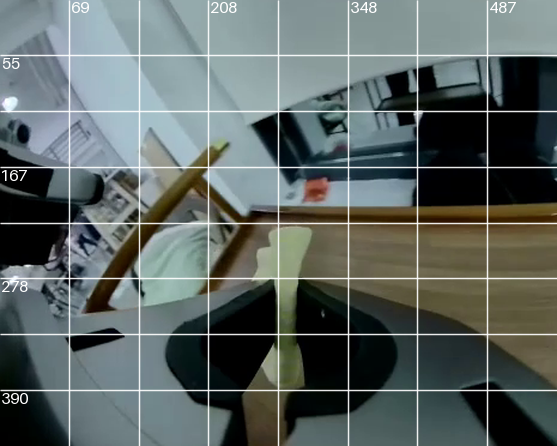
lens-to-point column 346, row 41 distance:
24.3 centimeters
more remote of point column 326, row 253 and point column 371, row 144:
point column 371, row 144
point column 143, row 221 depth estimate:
21.2 centimeters
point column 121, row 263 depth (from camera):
19.0 centimeters
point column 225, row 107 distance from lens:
55.8 centimeters
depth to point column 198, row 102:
49.2 centimeters
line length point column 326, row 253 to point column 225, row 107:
62.2 centimeters
